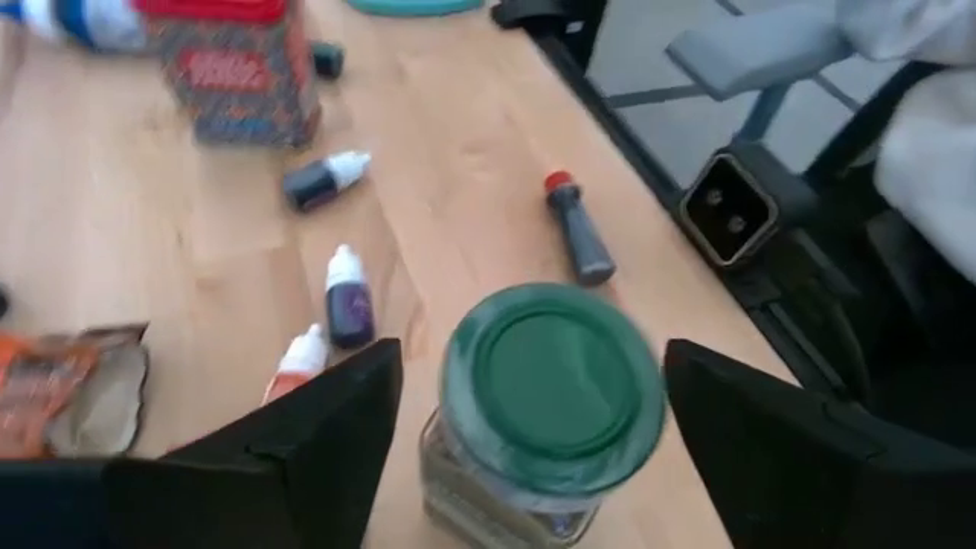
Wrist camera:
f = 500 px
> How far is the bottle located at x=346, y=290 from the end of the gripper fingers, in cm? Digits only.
12.1
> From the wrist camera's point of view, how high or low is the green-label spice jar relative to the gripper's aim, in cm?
down by 0.1
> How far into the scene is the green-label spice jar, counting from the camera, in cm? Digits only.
8.8
